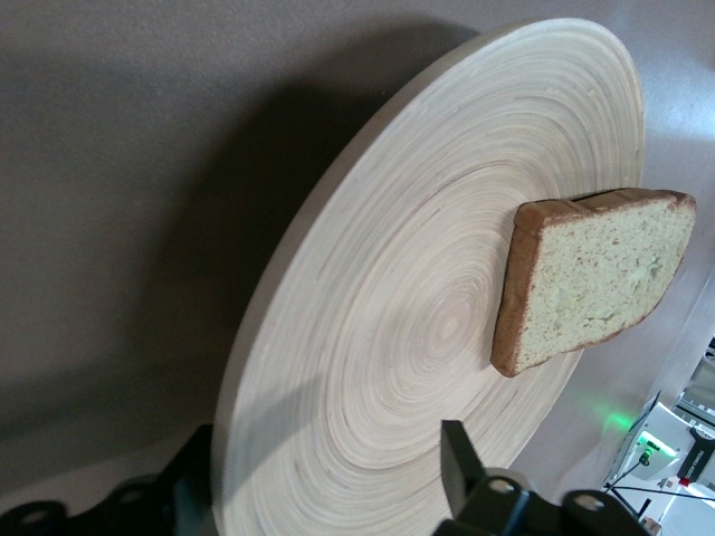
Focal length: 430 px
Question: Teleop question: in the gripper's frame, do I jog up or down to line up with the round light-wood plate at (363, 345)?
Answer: up

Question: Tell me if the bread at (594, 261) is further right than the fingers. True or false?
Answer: True.

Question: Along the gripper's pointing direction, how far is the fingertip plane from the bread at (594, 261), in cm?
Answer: 10.1

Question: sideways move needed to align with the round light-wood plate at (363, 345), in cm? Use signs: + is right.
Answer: 1.1

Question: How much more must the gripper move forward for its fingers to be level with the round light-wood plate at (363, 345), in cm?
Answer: 3.3

